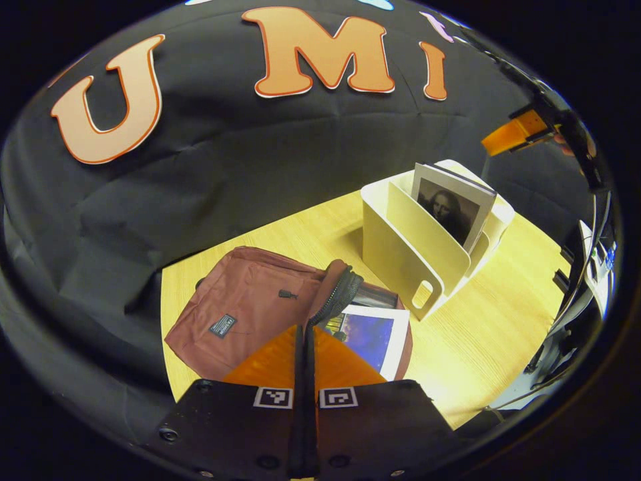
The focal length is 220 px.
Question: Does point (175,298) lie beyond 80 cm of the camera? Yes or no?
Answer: no

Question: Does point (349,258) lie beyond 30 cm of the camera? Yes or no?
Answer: yes

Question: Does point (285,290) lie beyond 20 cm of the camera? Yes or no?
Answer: yes

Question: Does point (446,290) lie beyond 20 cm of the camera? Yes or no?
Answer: yes

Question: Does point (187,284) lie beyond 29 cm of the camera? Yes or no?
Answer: yes

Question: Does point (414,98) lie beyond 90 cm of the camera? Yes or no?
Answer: no

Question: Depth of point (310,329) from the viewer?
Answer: 13.5 cm

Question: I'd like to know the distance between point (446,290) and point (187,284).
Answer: 62.9 cm

